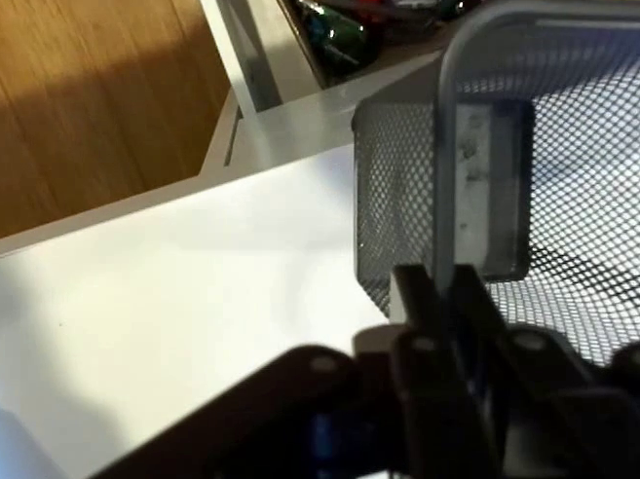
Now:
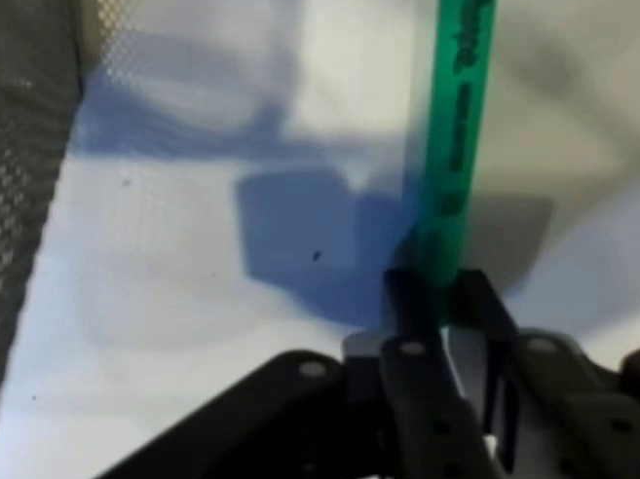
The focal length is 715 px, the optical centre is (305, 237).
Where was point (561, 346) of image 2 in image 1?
on the gripper
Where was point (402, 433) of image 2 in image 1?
on the gripper
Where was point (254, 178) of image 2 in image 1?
hidden
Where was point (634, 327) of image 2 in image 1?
out of view
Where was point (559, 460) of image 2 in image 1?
on the gripper
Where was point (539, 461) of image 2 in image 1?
on the gripper
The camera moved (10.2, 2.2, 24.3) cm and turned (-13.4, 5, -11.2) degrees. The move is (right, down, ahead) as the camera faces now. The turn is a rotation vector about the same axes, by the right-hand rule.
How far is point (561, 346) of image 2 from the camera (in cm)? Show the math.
Match in image 1: it moves with the camera, so can't triangulate
Estimated depth ≈ 12.7 cm
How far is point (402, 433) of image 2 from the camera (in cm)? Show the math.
Match in image 1: it moves with the camera, so can't triangulate
Estimated depth ≈ 9.6 cm
